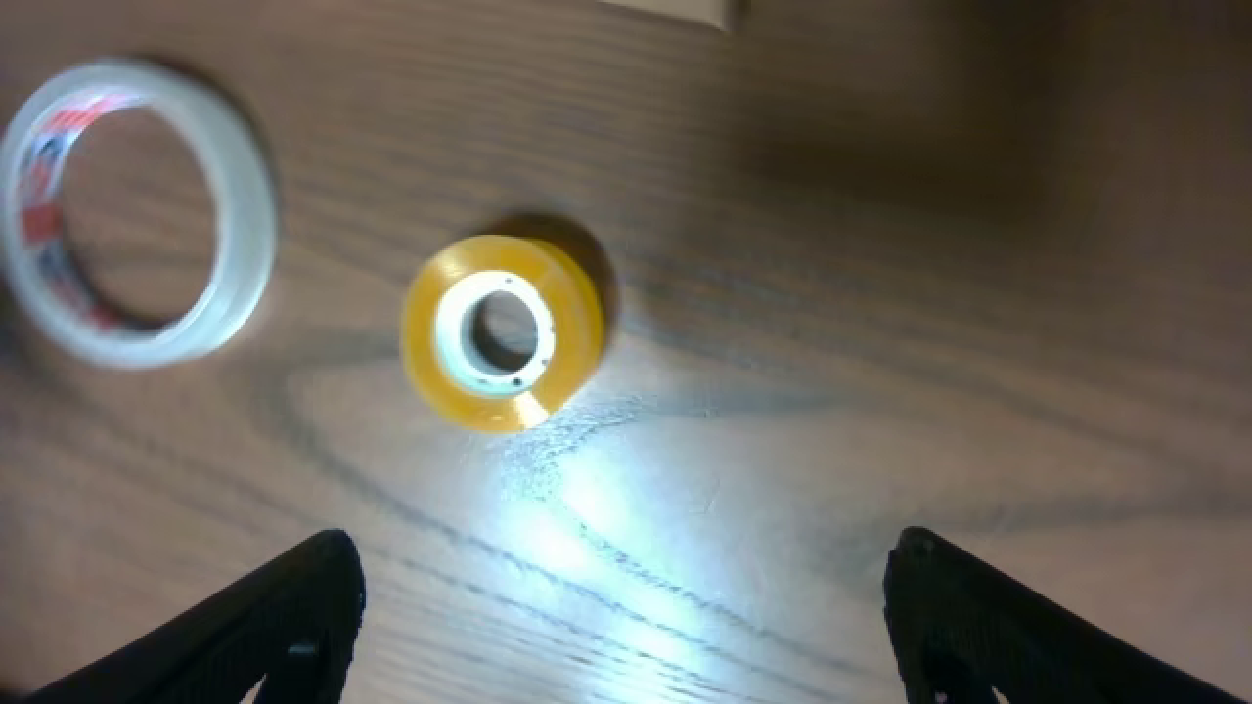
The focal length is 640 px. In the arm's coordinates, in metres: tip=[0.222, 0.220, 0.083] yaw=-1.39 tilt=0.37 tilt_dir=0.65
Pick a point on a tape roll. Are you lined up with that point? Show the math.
Tape roll: at (114, 85)
Where the gripper would land: (676, 435)
Gap right in the image ~ -0.174 m
Gap up in the image ~ 0.104 m
Image right, in the arm's axes = (cos(yaw), sin(yaw)) = (cos(-1.39), sin(-1.39)) = (0.180, -0.984)
Image up, in the arm's axes = (-sin(yaw), cos(yaw)) = (0.984, 0.180)
Move = gap right * image right + gap up * image up = -0.174 * (0.180, -0.984) + 0.104 * (0.984, 0.180) = (0.071, 0.190) m
New position = tip + move = (0.222, 0.220) + (0.071, 0.190) = (0.293, 0.410) m
Distance to move = sqrt(0.071**2 + 0.190**2) = 0.203 m
Lined up (within 0.02 m)? 0.203 >= 0.02, so no
